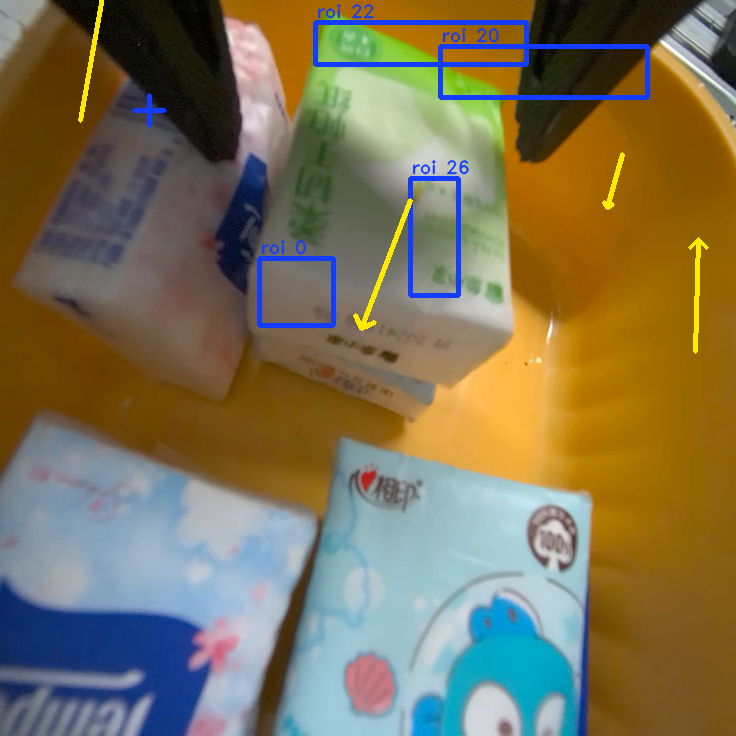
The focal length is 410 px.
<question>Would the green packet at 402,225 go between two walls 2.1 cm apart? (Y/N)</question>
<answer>N</answer>
